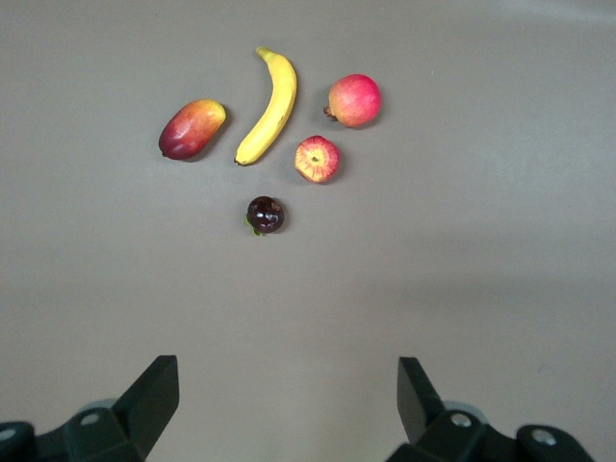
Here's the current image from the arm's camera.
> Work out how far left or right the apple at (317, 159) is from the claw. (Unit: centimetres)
Right: 1.9 centimetres.
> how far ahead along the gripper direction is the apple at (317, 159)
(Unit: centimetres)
41.1 centimetres.
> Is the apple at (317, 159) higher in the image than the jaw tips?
Yes.
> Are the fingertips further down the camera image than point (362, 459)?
No.
